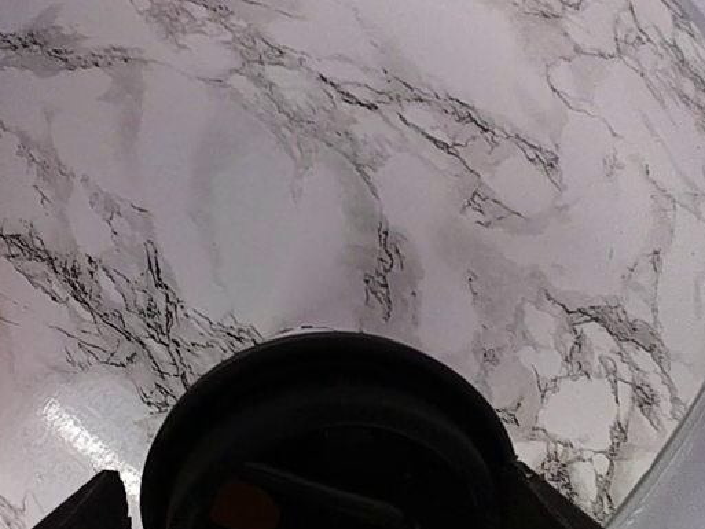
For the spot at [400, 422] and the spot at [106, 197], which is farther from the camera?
The spot at [106, 197].

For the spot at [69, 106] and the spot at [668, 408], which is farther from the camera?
The spot at [668, 408].

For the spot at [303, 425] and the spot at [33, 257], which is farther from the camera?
The spot at [33, 257].

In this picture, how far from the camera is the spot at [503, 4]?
21.8 centimeters.

